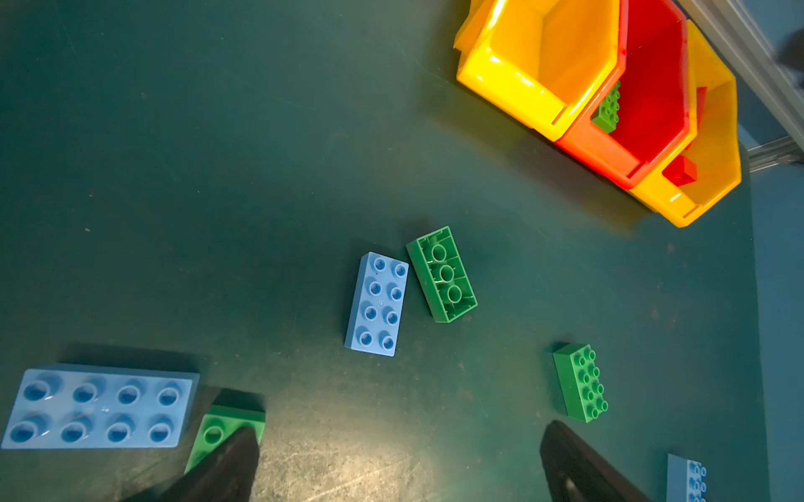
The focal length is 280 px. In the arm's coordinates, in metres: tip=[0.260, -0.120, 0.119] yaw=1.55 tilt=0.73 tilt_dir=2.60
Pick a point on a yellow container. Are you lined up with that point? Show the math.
Yellow container: pixel (537, 49)
Going straight down, the gripper lands at: (325, 375)
Offset right in the image ≈ 0.211 m
Offset up in the image ≈ 0.306 m
Image right, in the arm's axes = (cos(yaw), sin(yaw)) = (cos(1.55), sin(1.55)) = (0.021, 1.000)
Image up, in the arm's axes = (-sin(yaw), cos(yaw)) = (-1.000, 0.021)
Move = offset right · image right + offset up · image up = 0.211 · (0.021, 1.000) + 0.306 · (-1.000, 0.021) = (-0.302, 0.217) m
Goal = tip + move = (0.260, -0.120) + (-0.302, 0.217) = (-0.042, 0.097) m
Length of the move = √((-0.302)² + 0.217²) = 0.372 m
Lined up (within 0.02 m)? 0.372 ≥ 0.02, so no
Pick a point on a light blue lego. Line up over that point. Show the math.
Light blue lego: pixel (375, 318)
Going straight down, the gripper lands at: (325, 375)
Offset right in the image ≈ 0.027 m
Offset up in the image ≈ 0.037 m
Image right, in the arm's axes = (cos(yaw), sin(yaw)) = (cos(1.55), sin(1.55)) = (0.021, 1.000)
Image up, in the arm's axes = (-sin(yaw), cos(yaw)) = (-1.000, 0.021)
Move = offset right · image right + offset up · image up = 0.027 · (0.021, 1.000) + 0.037 · (-1.000, 0.021) = (-0.036, 0.028) m
Goal = tip + move = (0.260, -0.120) + (-0.036, 0.028) = (0.224, -0.092) m
Length of the move = √((-0.036)² + 0.028²) = 0.046 m
Lined up before moving (within 0.02 m)? 0.046 ≥ 0.02, so no
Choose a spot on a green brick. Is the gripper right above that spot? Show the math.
Green brick: pixel (436, 262)
Going straight down, the gripper lands at: (325, 375)
Offset right in the image ≈ 0.077 m
Offset up in the image ≈ 0.076 m
Image right, in the arm's axes = (cos(yaw), sin(yaw)) = (cos(1.55), sin(1.55)) = (0.021, 1.000)
Image up, in the arm's axes = (-sin(yaw), cos(yaw)) = (-1.000, 0.021)
Move = offset right · image right + offset up · image up = 0.077 · (0.021, 1.000) + 0.076 · (-1.000, 0.021) = (-0.074, 0.079) m
Goal = tip + move = (0.260, -0.120) + (-0.074, 0.079) = (0.186, -0.041) m
Length of the move = √((-0.074)² + 0.079²) = 0.108 m
Lined up (within 0.02 m)? 0.108 ≥ 0.02, so no
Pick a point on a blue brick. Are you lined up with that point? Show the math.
Blue brick: pixel (79, 406)
Going straight down, the gripper lands at: (325, 375)
Offset right in the image ≈ -0.119 m
Offset up in the image ≈ -0.001 m
Image right, in the arm's axes = (cos(yaw), sin(yaw)) = (cos(1.55), sin(1.55)) = (0.021, 1.000)
Image up, in the arm's axes = (-sin(yaw), cos(yaw)) = (-1.000, 0.021)
Move = offset right · image right + offset up · image up = -0.119 · (0.021, 1.000) + (-0.001) · (-1.000, 0.021) = (-0.001, -0.119) m
Goal = tip + move = (0.260, -0.120) + (-0.001, -0.119) = (0.259, -0.239) m
Length of the move = √((-0.001)² + (-0.119)²) = 0.119 m
Lined up (within 0.02 m)? 0.119 ≥ 0.02, so no
